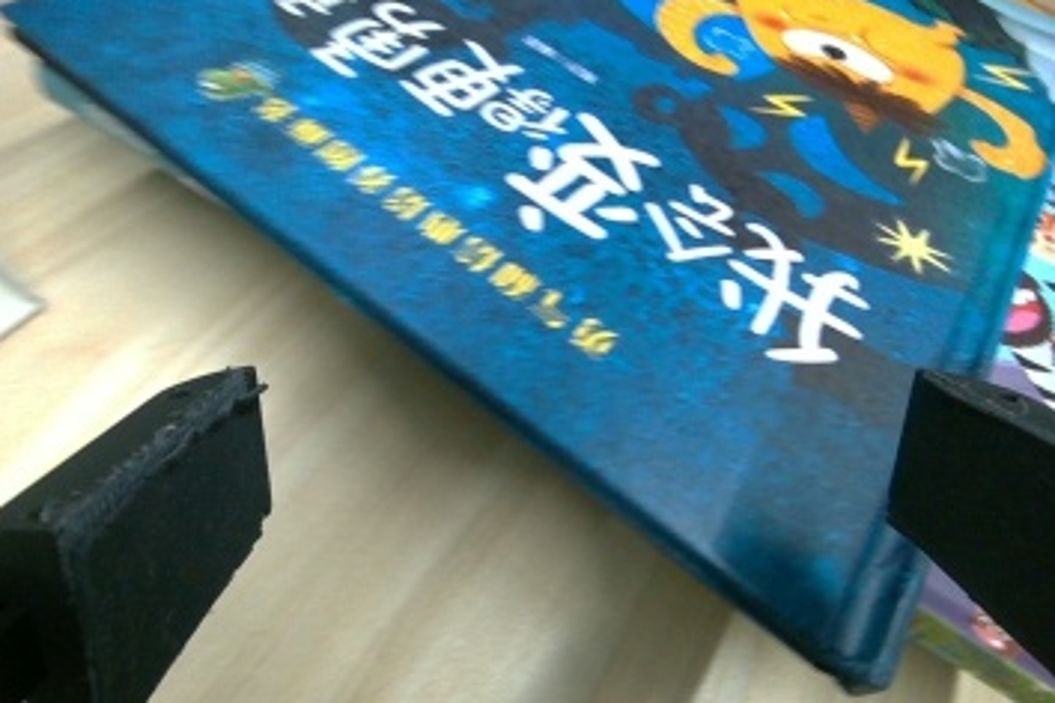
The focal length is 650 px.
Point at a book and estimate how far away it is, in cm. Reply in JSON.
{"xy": [680, 233], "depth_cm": 14.2}
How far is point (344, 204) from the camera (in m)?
0.126
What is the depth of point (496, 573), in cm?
13.9
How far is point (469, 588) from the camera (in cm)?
13.6
